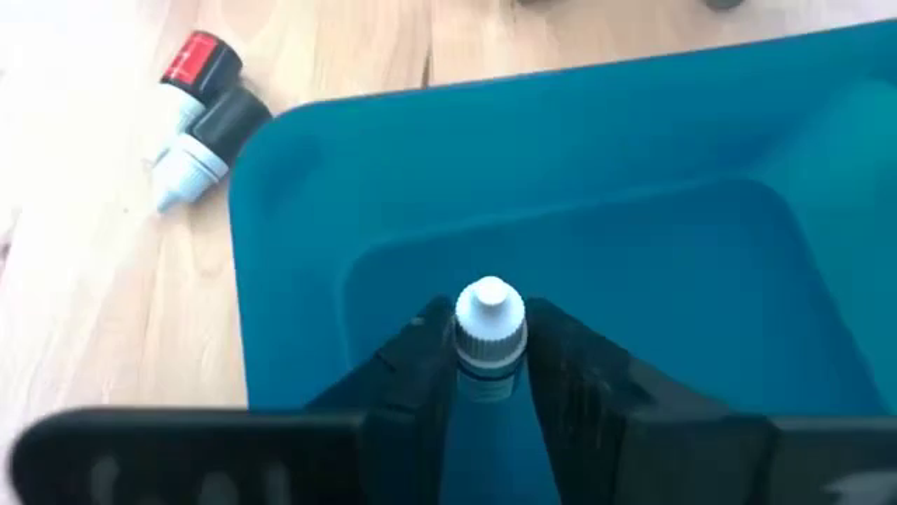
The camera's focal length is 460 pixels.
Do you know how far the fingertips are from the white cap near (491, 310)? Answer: 0.8 inches
